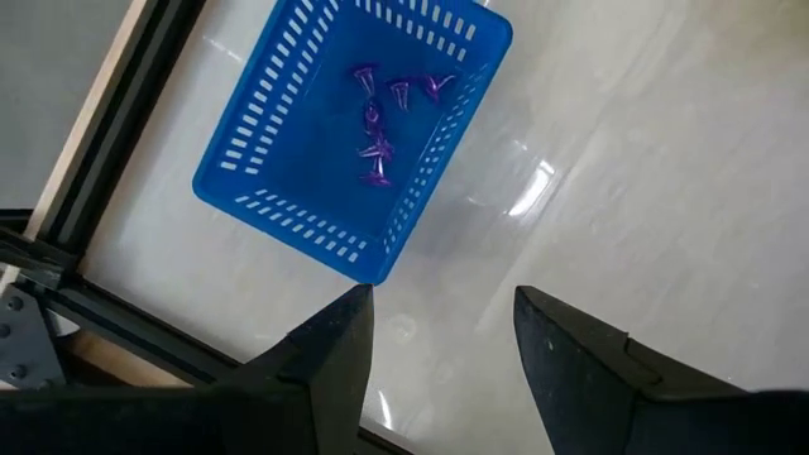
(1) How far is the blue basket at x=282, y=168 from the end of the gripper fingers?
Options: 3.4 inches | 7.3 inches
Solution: 7.3 inches
